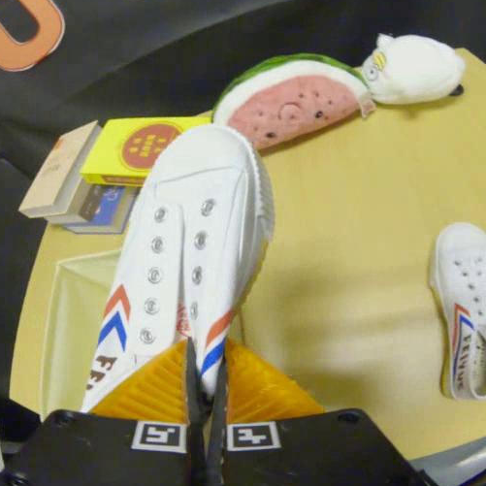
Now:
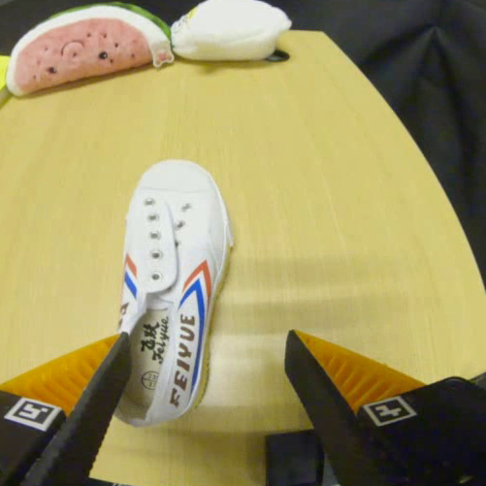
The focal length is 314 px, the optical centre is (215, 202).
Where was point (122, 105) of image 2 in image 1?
[362, 161]
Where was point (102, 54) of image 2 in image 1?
[318, 114]
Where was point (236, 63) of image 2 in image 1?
[430, 104]
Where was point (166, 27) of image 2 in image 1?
[359, 75]
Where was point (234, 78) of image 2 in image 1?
[434, 119]
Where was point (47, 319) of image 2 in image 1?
[397, 360]
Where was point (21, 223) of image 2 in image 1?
[337, 290]
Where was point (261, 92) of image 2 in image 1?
[465, 135]
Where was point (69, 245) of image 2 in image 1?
[396, 301]
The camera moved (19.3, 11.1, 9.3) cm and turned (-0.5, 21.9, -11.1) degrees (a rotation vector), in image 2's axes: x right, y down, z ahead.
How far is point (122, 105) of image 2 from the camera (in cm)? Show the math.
Match in image 1: (362, 161)
Lens distortion: too large to triangulate
Depth by eye ≈ 41.9 cm
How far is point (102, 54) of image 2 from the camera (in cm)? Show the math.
Match in image 1: (318, 114)
Lens distortion: too large to triangulate
Depth by eye ≈ 42.6 cm
